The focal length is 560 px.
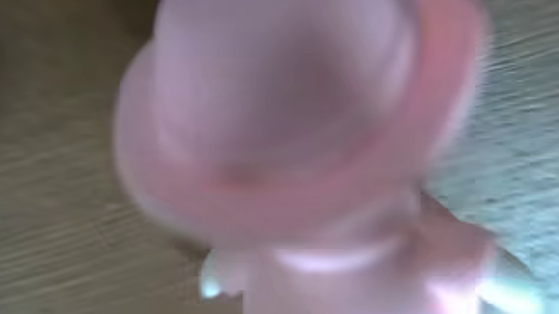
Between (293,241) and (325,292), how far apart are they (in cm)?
1.4

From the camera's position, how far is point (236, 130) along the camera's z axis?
0.109m

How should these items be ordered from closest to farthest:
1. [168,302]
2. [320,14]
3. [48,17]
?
[320,14]
[48,17]
[168,302]

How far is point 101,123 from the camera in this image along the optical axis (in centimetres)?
14.1

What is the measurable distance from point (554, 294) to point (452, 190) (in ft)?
0.164

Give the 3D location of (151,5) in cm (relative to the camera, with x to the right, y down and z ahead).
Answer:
(-3.0, -3.5, 13.1)

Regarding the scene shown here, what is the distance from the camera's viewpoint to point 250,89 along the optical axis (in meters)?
0.108

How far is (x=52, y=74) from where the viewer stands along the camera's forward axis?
0.137m

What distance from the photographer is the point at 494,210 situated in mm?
151

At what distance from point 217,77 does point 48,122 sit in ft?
0.183

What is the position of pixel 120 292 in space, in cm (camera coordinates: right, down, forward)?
(-4.5, 3.9, 15.9)

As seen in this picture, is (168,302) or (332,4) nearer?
(332,4)

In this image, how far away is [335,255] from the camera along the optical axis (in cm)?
11.1

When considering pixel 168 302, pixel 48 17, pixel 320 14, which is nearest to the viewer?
pixel 320 14

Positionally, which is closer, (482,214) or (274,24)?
(274,24)

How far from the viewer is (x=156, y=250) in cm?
15.4

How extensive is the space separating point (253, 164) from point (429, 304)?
0.046 meters

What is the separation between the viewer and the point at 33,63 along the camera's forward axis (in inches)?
5.34

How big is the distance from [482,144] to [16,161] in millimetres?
121

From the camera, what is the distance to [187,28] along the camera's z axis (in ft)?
0.363

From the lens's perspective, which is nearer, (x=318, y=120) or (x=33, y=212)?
(x=318, y=120)

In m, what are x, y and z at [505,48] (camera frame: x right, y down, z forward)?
(0.056, -0.027, 0.135)
